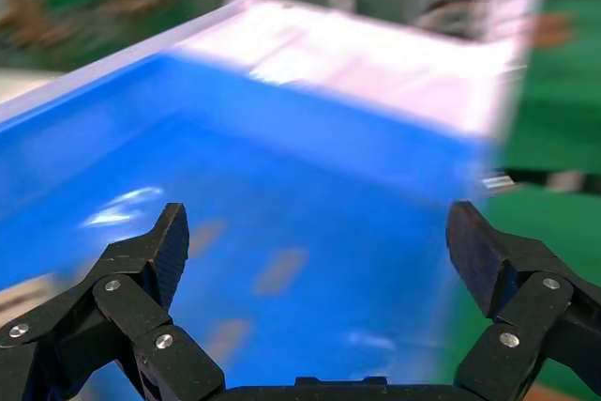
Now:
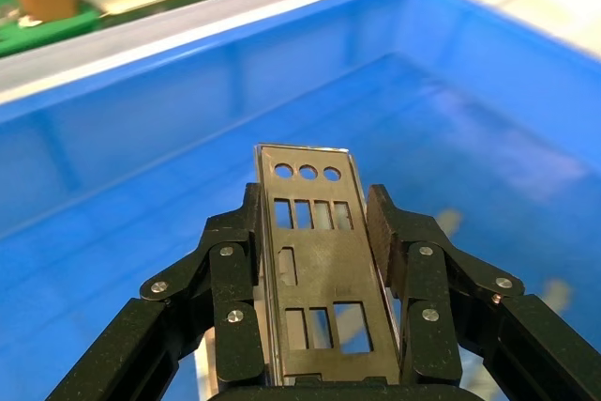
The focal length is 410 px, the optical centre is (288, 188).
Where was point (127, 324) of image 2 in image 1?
on the gripper
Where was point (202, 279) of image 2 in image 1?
on the gripper
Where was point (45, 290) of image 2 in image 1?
out of view
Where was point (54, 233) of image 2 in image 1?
out of view
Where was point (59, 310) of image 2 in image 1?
out of view
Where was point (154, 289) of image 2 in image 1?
on the gripper
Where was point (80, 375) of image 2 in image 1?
on the gripper
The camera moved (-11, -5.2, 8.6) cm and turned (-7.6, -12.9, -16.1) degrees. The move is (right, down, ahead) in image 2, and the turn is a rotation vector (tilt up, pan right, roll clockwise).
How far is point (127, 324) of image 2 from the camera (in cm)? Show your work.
Same point in image 1: it moves with the camera, so can't triangulate
Depth by eye: about 9.4 cm
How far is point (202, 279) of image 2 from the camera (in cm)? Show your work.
Same point in image 1: it moves with the camera, so can't triangulate
Depth by eye: about 11.6 cm
